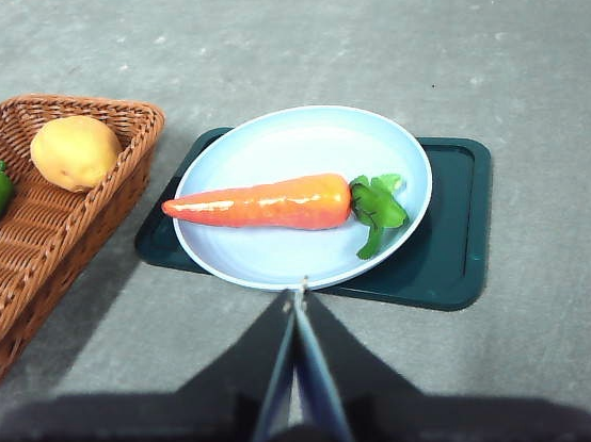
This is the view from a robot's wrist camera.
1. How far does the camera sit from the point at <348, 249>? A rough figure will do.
In camera coordinates, the point at <348, 249> has a depth of 35 centimetres.
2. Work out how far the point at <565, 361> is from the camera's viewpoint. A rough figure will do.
The point at <565, 361> has a depth from the camera of 28 centimetres.
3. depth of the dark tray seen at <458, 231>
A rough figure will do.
The distance from the camera to the dark tray seen at <458, 231> is 35 centimetres.
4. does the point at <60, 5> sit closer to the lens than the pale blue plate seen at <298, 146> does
no
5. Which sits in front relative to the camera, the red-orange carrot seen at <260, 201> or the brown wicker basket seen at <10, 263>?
Between the red-orange carrot seen at <260, 201> and the brown wicker basket seen at <10, 263>, the one closer to the camera is the red-orange carrot.
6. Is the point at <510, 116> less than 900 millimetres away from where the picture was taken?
yes
